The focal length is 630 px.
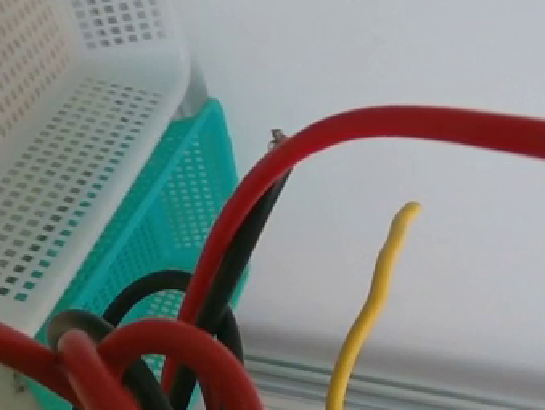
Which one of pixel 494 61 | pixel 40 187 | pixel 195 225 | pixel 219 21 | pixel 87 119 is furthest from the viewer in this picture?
pixel 195 225

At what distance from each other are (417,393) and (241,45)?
543 millimetres

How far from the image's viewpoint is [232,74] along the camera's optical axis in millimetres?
695

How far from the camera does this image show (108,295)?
674 millimetres

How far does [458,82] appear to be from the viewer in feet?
2.094

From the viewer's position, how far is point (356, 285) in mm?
878

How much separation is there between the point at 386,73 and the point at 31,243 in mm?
391

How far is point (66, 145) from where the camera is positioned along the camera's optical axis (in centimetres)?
50.7

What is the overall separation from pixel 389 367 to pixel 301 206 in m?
0.313

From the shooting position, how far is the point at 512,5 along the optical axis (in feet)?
1.898

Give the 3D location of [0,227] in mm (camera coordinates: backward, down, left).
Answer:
(-438, 16, 199)

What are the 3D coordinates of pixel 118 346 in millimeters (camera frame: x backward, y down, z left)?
(-65, 15, 17)

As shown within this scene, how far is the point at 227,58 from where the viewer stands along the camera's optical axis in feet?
2.238

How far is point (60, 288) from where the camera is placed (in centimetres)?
41.4

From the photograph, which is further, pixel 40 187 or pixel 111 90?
pixel 111 90

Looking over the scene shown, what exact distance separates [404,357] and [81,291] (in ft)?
2.051

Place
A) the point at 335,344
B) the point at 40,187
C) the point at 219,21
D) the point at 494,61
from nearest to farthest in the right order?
the point at 40,187 → the point at 494,61 → the point at 219,21 → the point at 335,344

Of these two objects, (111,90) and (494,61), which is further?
(494,61)

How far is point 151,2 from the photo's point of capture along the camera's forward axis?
1.802ft

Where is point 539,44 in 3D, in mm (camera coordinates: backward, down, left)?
(-597, -143, -236)

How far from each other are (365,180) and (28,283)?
1.443ft

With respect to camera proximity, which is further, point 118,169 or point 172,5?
point 172,5
